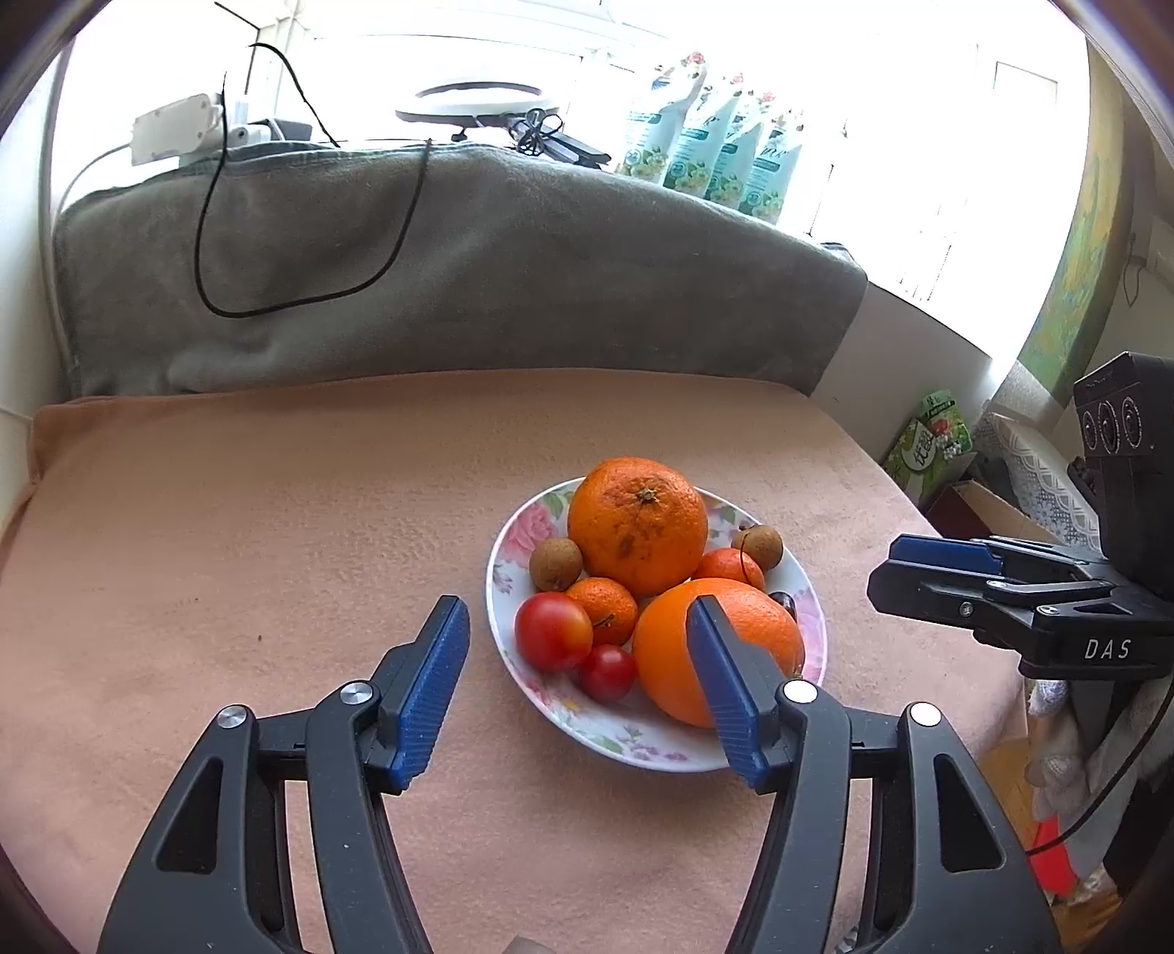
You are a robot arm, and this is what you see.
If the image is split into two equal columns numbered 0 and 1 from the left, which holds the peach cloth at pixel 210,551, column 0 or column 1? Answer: column 0
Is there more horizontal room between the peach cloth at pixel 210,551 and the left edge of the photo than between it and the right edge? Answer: no
